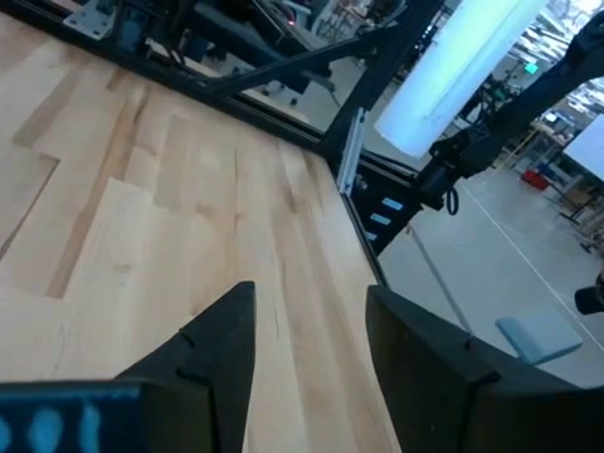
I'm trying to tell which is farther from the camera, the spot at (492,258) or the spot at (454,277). The spot at (492,258) is further away.
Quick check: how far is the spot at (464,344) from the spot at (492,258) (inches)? Somewhere around 140.8 inches.
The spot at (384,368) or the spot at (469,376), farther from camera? I'd go with the spot at (384,368).
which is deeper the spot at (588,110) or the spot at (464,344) Probably the spot at (588,110).
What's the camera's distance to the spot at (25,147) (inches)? 13.6 inches from the camera.
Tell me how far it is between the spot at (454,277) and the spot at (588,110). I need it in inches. I get 115.2 inches.
